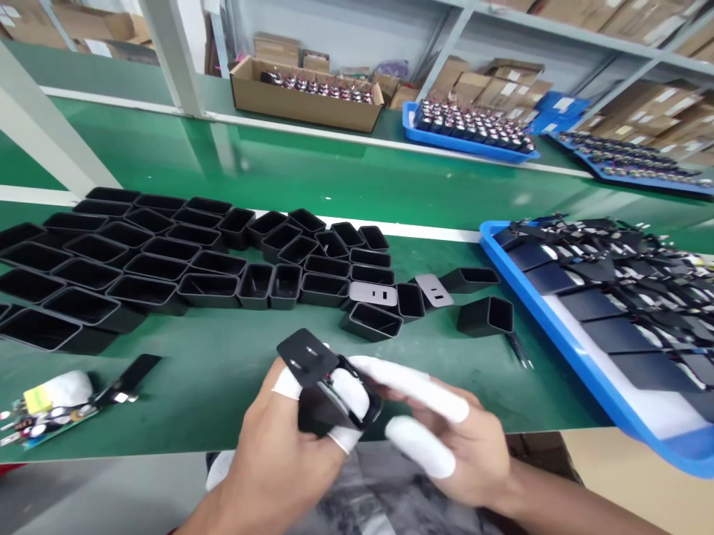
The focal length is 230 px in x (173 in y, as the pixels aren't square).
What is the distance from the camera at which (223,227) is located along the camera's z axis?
272 millimetres

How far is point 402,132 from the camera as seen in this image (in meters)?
0.764

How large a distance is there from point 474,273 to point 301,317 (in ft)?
0.806

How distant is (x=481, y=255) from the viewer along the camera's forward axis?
0.453 meters

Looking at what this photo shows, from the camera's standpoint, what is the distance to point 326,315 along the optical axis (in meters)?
0.295

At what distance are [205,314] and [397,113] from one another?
3.521 ft

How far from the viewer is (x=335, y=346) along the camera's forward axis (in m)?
0.275

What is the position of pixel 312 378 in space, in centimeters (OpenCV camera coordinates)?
(-2.6, 8.6, 13.5)

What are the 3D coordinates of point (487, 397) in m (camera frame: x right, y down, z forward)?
(0.148, 0.200, 0.295)

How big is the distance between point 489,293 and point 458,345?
0.452ft

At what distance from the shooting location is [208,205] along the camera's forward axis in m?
0.287

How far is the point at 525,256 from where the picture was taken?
1.418ft

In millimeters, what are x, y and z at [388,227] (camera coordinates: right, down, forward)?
(57, -101, 455)

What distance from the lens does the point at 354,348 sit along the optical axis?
281mm

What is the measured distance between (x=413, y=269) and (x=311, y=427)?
0.292 metres

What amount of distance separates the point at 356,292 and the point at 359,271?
0.058 m

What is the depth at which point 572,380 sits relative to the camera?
346mm

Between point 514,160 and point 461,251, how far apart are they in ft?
1.933
